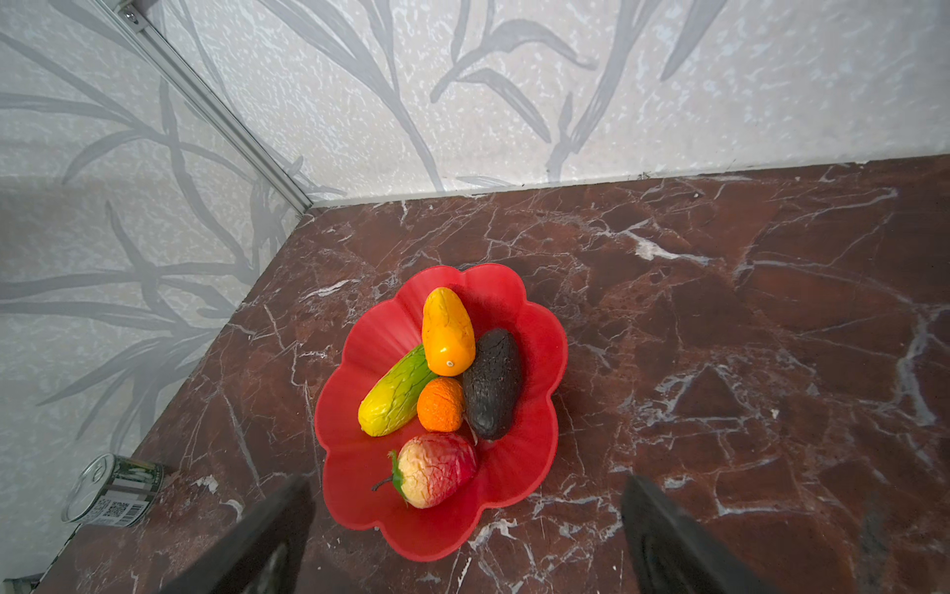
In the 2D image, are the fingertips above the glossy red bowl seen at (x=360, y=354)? no
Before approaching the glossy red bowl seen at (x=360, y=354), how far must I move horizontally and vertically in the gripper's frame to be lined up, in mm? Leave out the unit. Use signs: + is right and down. -112, 137
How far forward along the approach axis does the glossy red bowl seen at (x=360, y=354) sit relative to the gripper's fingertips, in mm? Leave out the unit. 253
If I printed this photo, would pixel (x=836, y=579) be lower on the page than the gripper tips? yes
